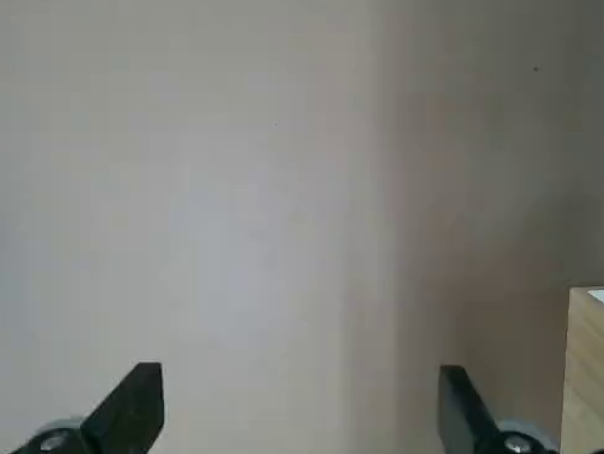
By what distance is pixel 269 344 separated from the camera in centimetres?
60.7

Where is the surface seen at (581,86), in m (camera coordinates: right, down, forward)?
(0.315, -0.158, 0.517)

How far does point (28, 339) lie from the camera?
62.5 cm

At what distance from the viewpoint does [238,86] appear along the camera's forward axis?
1.775 ft

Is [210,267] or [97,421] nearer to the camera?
[97,421]

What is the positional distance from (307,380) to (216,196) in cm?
26.0

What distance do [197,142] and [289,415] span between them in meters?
0.364

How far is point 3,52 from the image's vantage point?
54.9cm

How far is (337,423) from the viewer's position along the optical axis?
62.6cm

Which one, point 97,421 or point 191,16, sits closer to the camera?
point 97,421

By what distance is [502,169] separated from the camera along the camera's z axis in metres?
0.543

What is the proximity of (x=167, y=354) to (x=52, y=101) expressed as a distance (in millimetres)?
332

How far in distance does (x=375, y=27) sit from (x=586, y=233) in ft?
1.140

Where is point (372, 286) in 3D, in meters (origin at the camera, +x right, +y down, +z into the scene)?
(0.087, 0.073, 0.583)

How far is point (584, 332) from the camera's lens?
0.545 metres

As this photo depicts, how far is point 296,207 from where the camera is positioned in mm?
567

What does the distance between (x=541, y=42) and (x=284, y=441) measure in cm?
58.0

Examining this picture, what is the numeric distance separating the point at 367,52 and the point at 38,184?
1.359ft

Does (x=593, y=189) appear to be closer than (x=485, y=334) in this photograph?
Yes

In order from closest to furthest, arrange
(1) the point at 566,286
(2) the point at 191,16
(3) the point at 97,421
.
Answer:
(3) the point at 97,421
(2) the point at 191,16
(1) the point at 566,286

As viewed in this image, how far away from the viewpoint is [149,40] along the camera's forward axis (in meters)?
0.536

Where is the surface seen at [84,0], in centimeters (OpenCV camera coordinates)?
(-23.9, -24.9, 53.1)

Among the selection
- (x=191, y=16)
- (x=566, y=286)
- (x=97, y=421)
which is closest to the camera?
(x=97, y=421)
